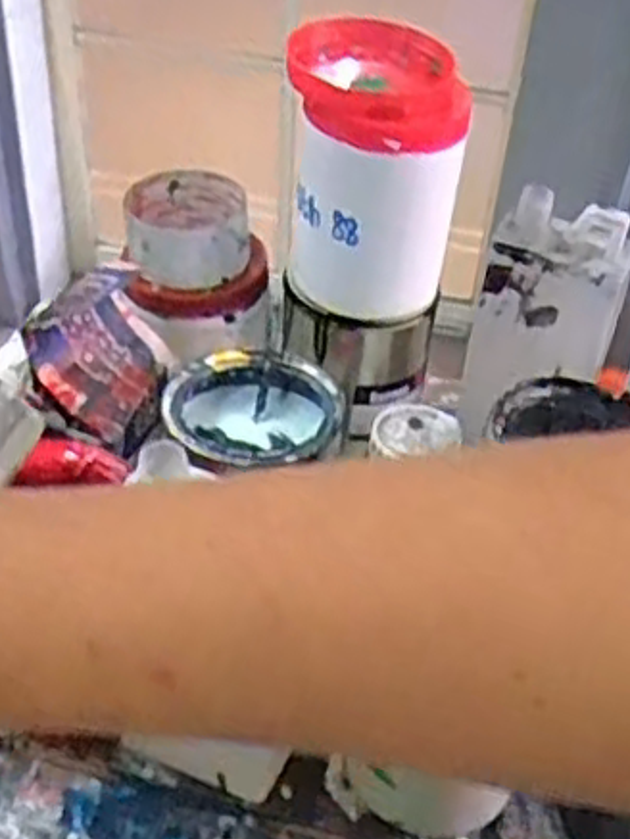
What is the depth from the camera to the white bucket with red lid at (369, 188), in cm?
70.0
